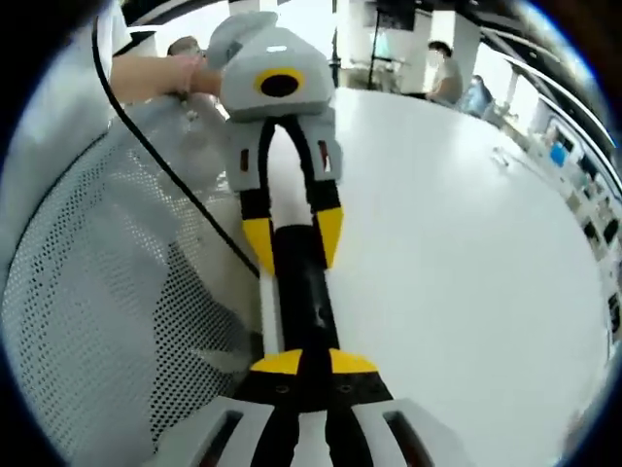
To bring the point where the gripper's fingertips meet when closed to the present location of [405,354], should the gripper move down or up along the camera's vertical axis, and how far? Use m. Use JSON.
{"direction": "down", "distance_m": 0.024}

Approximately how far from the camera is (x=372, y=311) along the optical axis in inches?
6.05

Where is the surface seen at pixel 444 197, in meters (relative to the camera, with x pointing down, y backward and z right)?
(-0.073, -0.232, 0.180)

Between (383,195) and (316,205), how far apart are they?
11.9cm

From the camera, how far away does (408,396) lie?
0.113 m

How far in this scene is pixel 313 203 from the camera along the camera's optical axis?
150 mm

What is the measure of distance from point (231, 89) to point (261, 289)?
149 mm

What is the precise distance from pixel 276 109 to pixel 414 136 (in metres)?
0.354

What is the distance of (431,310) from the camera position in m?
0.151

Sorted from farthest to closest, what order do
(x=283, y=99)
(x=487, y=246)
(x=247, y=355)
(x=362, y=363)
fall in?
(x=487, y=246) → (x=247, y=355) → (x=283, y=99) → (x=362, y=363)

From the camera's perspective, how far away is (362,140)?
0.311 meters

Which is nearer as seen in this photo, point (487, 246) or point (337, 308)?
point (337, 308)

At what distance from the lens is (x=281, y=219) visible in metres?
0.205

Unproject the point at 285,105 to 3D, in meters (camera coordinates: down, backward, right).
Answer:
(-0.098, -0.113, -0.018)

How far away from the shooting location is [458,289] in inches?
6.30

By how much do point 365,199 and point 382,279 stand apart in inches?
3.92

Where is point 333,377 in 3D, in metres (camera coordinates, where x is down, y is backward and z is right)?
(0.052, -0.073, 0.009)

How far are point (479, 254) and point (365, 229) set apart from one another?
14.4 cm

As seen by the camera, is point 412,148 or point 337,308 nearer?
point 337,308

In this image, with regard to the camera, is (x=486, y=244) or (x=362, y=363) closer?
(x=362, y=363)

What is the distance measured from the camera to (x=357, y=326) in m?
0.147

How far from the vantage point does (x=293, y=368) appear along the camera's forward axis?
0.084m

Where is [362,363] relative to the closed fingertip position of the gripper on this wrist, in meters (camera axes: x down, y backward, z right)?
(-0.004, 0.044, 0.012)

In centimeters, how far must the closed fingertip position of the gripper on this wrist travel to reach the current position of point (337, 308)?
3.1

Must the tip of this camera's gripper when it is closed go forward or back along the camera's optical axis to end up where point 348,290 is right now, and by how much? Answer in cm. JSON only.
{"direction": "forward", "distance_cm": 3.7}

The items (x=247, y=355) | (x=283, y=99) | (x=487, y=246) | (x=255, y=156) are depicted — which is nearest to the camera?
(x=283, y=99)

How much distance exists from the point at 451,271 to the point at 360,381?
160mm
